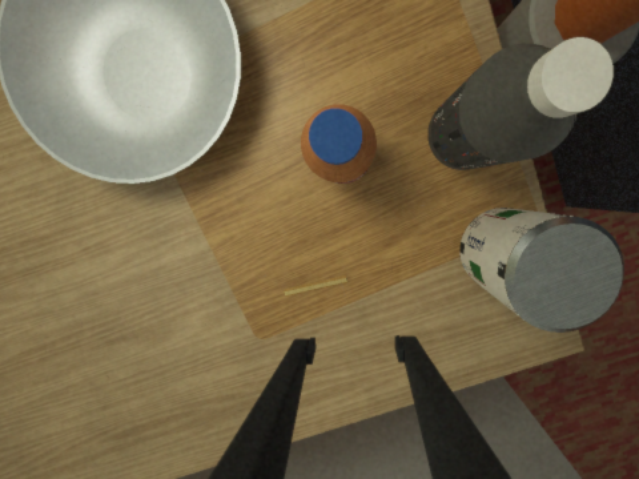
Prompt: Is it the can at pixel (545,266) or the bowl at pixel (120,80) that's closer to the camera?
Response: can

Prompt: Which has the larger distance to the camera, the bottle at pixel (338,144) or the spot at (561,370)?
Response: spot at (561,370)

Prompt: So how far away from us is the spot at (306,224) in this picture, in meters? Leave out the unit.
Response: 0.334

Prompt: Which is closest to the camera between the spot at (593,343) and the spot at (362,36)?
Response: spot at (362,36)

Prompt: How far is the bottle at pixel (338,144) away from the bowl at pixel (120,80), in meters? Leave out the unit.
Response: 0.231

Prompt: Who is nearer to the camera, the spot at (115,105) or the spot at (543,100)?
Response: spot at (543,100)

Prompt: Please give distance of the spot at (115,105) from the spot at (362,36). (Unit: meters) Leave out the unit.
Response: 0.219

